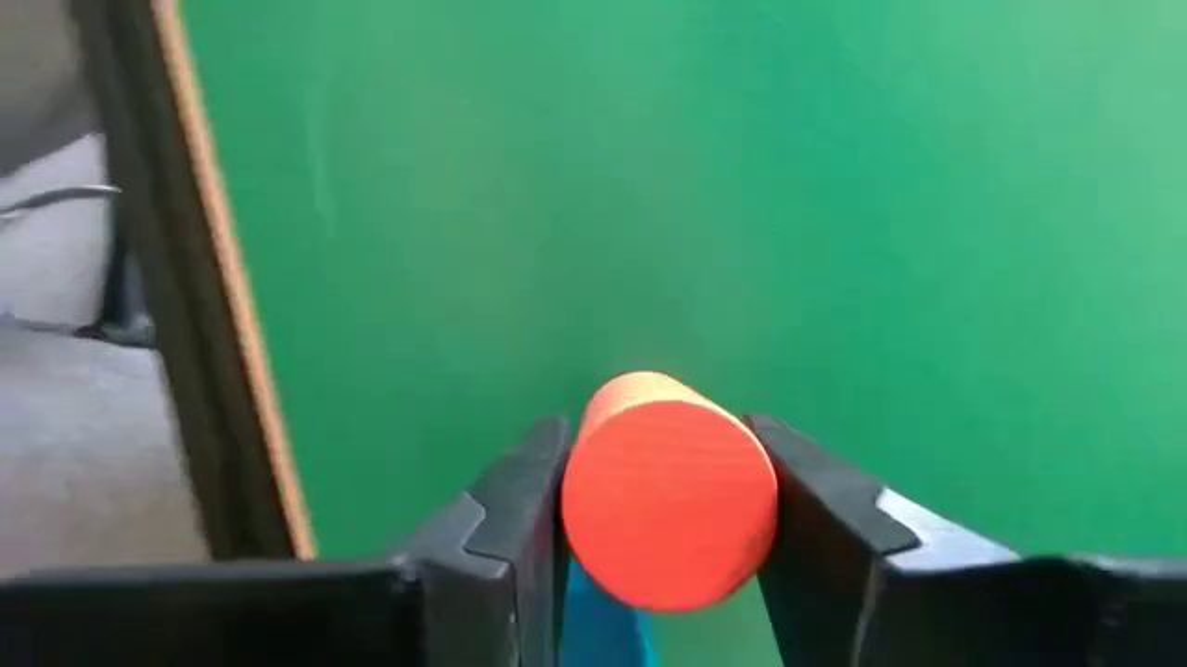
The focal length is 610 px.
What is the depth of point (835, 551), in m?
0.068
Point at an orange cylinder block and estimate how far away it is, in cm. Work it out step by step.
Pixel: (670, 491)
Endpoints: (572, 452), (768, 550)
Apparent size = √((768 − 572)² + (550 − 452)²) = 219 px
True size ≈ 3.0 cm
Depth = focal length × true size ÷ apparent size = 610 × 3.0 ÷ 219 = 8.4 cm
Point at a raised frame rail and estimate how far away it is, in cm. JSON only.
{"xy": [204, 278], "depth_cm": 14.7}
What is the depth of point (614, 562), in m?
0.080
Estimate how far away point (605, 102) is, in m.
0.143
